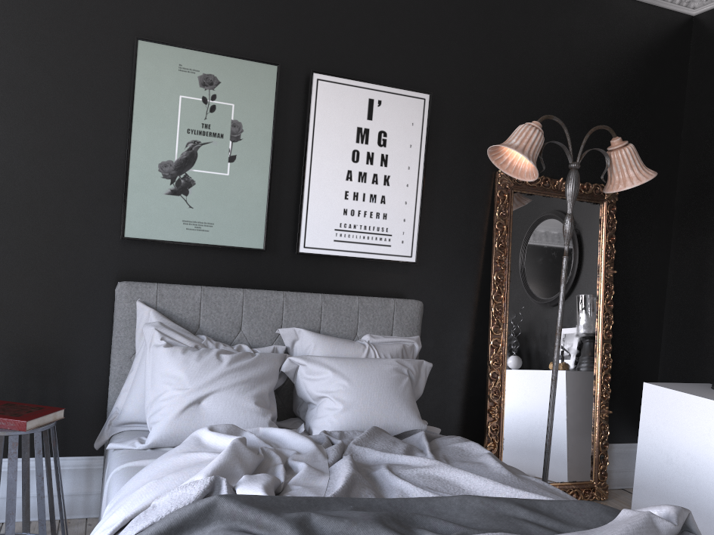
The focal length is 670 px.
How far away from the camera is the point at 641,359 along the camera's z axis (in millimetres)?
4940

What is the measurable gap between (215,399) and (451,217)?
6.59 feet

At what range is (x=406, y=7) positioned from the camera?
13.8ft

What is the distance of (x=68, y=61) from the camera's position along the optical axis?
3.54m

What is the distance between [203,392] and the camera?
10.2 ft

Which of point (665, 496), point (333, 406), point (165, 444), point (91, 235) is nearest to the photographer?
point (165, 444)

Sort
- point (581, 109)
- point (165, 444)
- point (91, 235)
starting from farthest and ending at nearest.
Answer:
point (581, 109) → point (91, 235) → point (165, 444)

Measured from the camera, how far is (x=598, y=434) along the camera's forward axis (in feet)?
15.0

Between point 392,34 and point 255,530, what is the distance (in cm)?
322

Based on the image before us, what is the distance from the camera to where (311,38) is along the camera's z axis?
157 inches

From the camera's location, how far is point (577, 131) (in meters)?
4.66

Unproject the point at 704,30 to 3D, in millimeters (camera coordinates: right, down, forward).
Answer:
(2519, -1717, 4880)

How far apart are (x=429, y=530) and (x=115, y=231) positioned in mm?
2458

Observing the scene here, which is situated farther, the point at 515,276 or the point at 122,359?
the point at 515,276

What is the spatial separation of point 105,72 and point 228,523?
2.67m

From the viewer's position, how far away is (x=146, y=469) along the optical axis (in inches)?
96.2

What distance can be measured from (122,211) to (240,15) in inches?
51.0

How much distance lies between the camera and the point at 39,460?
290cm

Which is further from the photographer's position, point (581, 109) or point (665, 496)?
point (581, 109)

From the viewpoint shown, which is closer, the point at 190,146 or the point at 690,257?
the point at 190,146

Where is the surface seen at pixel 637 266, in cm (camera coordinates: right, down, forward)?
(205, -1, 489)

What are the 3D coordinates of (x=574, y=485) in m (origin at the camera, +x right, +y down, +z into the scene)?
(1.48, 1.48, 4.49)

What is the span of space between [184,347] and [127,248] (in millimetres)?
746
